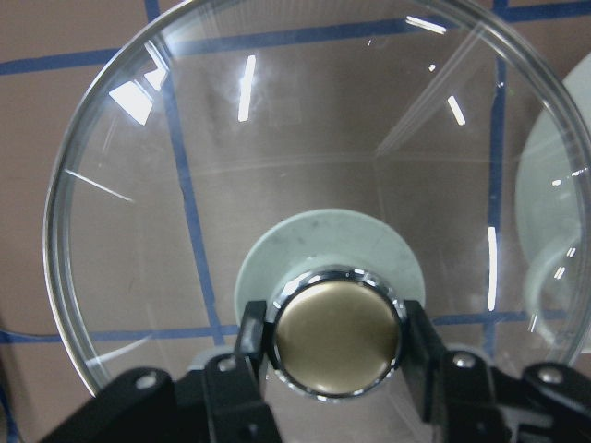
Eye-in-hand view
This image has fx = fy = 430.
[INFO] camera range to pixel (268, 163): 337 mm.
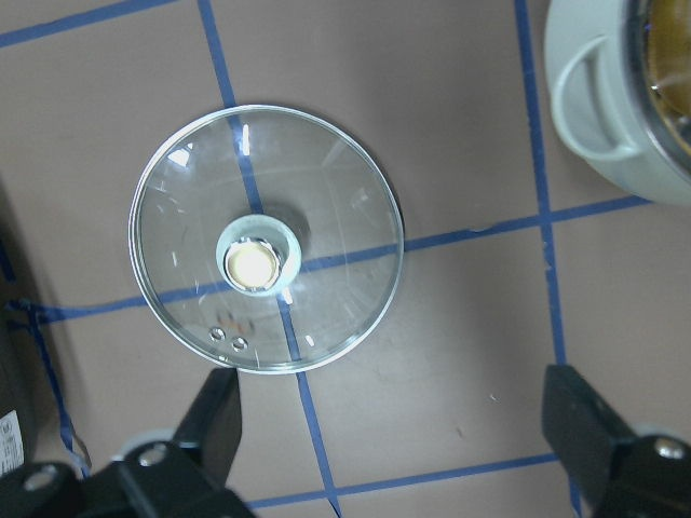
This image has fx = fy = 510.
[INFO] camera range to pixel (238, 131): 416 mm.
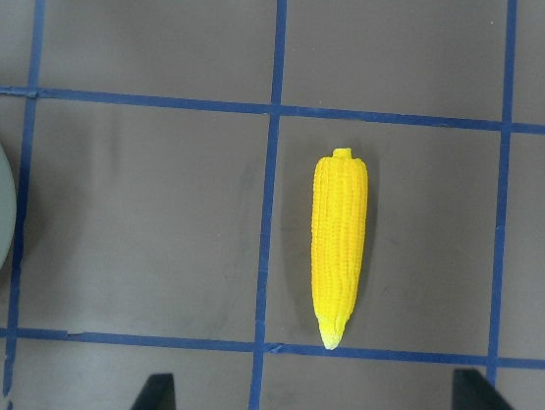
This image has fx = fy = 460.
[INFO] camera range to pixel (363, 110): 463 mm.
